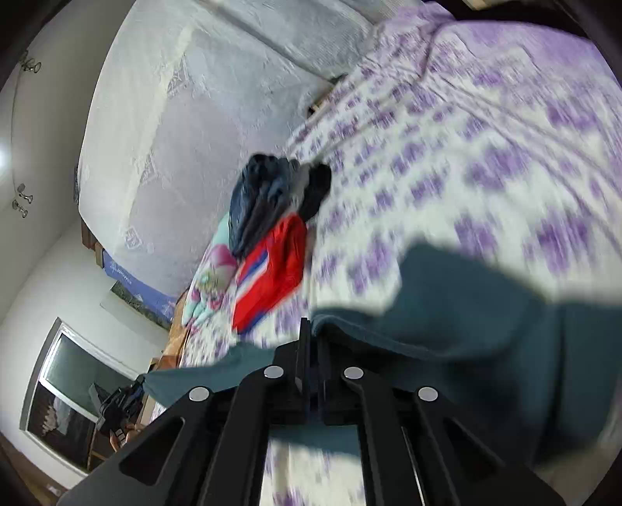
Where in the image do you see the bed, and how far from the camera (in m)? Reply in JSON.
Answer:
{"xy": [486, 128], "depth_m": 0.161}

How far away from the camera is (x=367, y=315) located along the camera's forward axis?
0.19 meters

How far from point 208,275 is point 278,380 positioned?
0.72 metres

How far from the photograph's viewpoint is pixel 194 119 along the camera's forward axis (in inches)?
26.70

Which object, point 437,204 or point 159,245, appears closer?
point 437,204

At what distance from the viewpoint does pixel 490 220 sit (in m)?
0.13

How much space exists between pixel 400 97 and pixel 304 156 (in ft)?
1.02

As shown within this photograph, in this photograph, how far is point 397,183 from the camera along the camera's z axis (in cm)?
25.8

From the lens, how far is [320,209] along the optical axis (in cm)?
42.9

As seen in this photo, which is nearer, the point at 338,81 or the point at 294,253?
the point at 294,253

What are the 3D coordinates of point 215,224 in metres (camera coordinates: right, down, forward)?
(-0.444, -0.186, 1.025)

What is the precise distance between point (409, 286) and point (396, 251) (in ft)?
0.15

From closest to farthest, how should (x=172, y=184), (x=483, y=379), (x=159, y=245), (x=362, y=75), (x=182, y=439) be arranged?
(x=182, y=439), (x=483, y=379), (x=362, y=75), (x=172, y=184), (x=159, y=245)

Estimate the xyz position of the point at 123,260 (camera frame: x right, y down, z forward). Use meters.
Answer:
(-1.177, -0.027, 1.148)

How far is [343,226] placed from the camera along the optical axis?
1.049 ft

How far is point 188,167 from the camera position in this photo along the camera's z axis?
821mm

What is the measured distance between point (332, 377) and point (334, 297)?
178mm

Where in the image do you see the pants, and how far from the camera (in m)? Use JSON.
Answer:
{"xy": [466, 324], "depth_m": 0.115}

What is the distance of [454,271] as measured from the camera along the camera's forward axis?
0.455 ft
